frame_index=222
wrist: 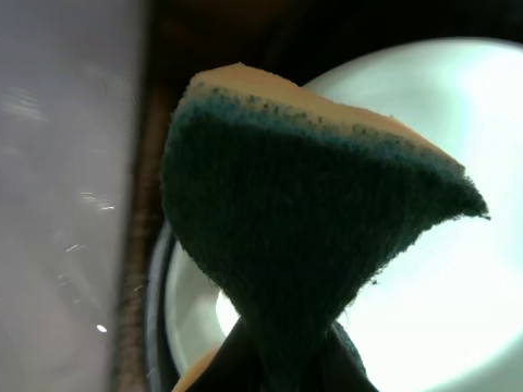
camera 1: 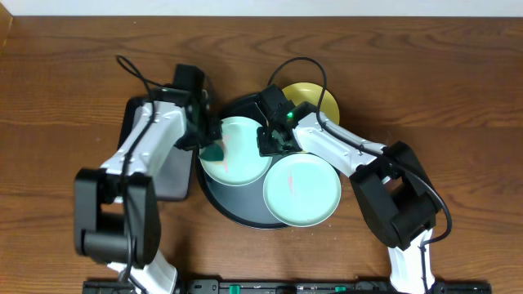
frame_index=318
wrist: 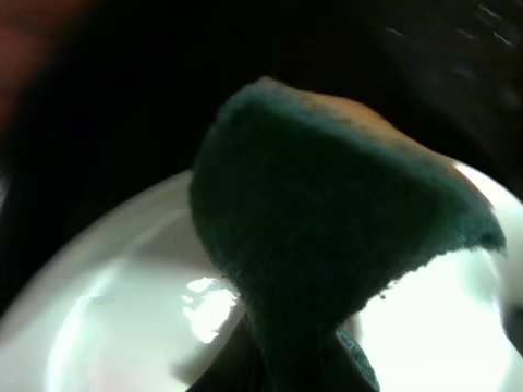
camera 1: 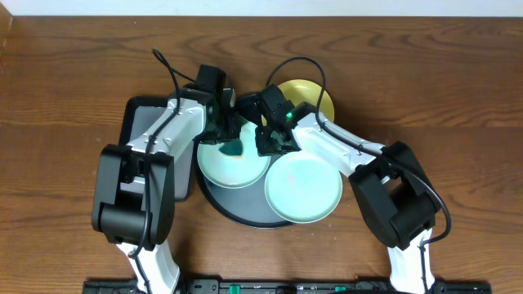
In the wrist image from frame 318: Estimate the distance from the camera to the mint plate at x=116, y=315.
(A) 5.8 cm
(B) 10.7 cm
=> B
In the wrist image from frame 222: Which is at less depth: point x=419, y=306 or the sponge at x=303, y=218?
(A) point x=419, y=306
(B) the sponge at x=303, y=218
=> B
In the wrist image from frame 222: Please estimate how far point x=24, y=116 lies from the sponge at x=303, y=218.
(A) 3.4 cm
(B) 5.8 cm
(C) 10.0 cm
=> C
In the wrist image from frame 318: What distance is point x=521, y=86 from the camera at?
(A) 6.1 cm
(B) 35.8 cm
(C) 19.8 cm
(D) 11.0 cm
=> D
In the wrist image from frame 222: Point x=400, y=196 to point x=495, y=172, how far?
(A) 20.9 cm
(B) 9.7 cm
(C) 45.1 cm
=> B
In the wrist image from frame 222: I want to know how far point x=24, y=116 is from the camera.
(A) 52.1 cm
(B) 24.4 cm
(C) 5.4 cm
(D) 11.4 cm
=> D
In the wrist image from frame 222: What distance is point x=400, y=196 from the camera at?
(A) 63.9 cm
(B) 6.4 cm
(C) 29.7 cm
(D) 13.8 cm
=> B
